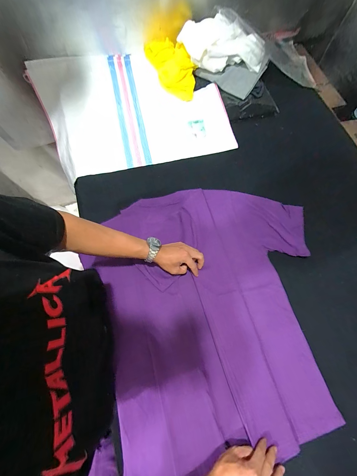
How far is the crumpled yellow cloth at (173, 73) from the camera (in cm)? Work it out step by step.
Opposite edges: (158, 39), (191, 100)
True span ≈ 29.4 cm
Span in the image = √((191 − 158)² + (100 − 39)²) = 69 px
Focal length ≈ 200 px
Depth = focal length × true span ÷ span in the image = 200 × 29.4 ÷ 69 = 85.2 cm
